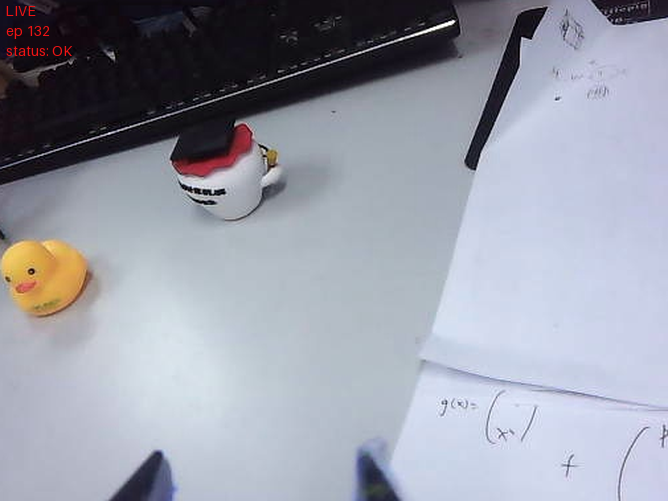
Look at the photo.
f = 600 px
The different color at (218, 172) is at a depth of 0.342 m.
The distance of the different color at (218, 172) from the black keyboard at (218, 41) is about 0.210 m.
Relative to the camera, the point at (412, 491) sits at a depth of 0.217 m.
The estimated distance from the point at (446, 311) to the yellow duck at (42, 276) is 0.227 m.
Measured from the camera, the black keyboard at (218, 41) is 0.502 m away.
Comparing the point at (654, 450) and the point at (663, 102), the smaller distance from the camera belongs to the point at (654, 450).
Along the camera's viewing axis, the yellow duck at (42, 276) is 0.340 m out.
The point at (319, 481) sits 0.230 m from the camera.
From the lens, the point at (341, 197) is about 0.362 m away.
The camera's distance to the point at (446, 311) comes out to 0.273 m.
